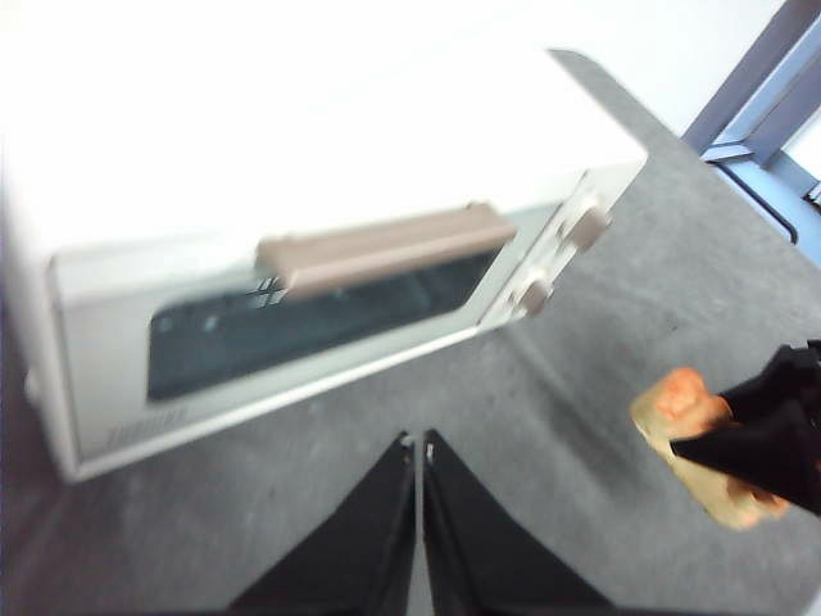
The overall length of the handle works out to 13.5 cm.
